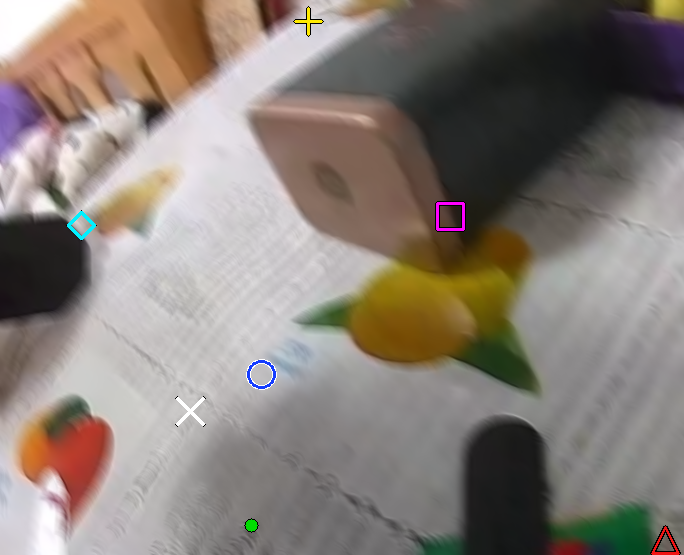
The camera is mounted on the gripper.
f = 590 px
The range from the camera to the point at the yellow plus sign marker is 48.1 centimetres.
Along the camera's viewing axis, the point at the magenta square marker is 18.0 centimetres out.
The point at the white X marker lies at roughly 20.2 centimetres from the camera.
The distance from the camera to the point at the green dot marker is 15.8 centimetres.
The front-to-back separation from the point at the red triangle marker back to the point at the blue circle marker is 9.3 centimetres.
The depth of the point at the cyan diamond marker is 37.4 centimetres.
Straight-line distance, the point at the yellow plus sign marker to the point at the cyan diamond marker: 25.0 centimetres.
